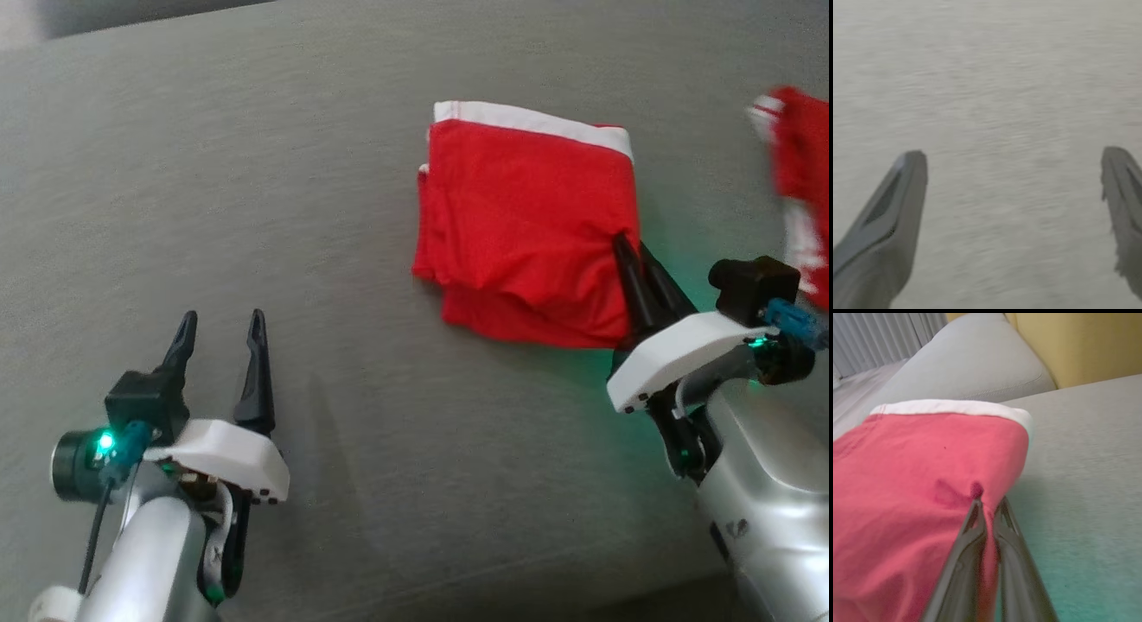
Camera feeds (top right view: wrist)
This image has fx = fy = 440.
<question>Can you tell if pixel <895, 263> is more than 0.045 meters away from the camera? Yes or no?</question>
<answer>yes</answer>
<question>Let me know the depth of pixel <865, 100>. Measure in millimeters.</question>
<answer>That's 192 millimeters.</answer>
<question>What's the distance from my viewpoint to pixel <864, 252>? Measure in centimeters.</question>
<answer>Depth: 7.8 centimeters.</answer>
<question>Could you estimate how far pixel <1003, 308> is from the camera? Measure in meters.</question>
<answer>It's roughly 0.137 meters from the lens.</answer>
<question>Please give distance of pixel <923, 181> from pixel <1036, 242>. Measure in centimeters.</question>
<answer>I get 6.5 centimeters.</answer>
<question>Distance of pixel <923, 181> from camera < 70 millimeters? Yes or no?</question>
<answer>no</answer>
